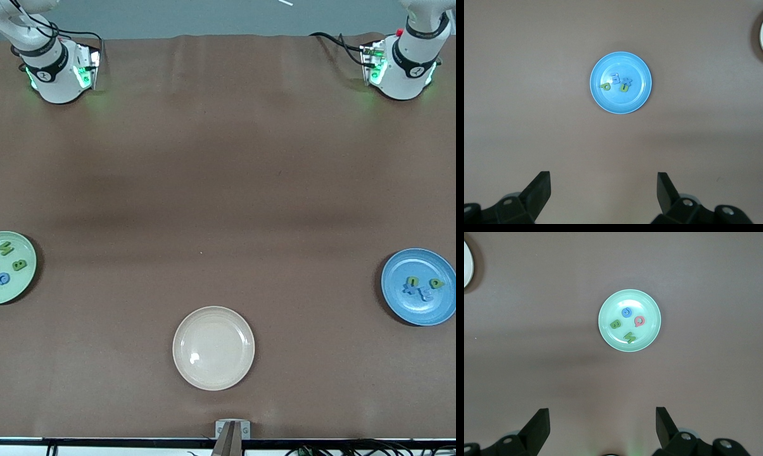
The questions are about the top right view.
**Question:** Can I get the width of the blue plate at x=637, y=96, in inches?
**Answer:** 8.0 inches

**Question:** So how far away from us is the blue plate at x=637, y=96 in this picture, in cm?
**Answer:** 60.0 centimeters

